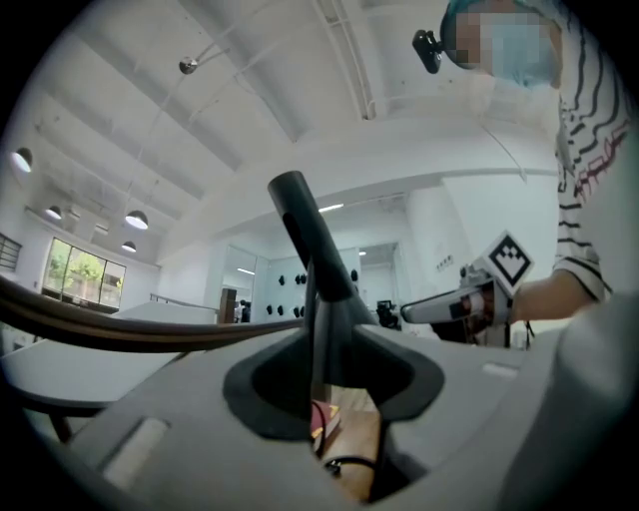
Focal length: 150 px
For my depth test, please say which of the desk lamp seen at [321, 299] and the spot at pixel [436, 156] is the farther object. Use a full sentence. In this photo, of the desk lamp seen at [321, 299] and the spot at pixel [436, 156], the more distant one is the spot at pixel [436, 156].
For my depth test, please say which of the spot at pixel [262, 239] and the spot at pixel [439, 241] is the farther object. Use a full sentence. In this photo, of the spot at pixel [262, 239] and the spot at pixel [439, 241], the more distant one is the spot at pixel [262, 239].
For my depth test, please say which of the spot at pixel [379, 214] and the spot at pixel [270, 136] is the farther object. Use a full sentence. In this photo, of the spot at pixel [379, 214] and the spot at pixel [270, 136], the more distant one is the spot at pixel [379, 214].
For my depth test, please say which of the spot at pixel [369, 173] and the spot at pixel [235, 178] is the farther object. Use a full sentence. In this photo, of the spot at pixel [369, 173] and the spot at pixel [235, 178], the more distant one is the spot at pixel [235, 178].
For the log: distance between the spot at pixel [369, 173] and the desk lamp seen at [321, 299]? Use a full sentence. A string stretched from the spot at pixel [369, 173] to the desk lamp seen at [321, 299] would measure 159cm.
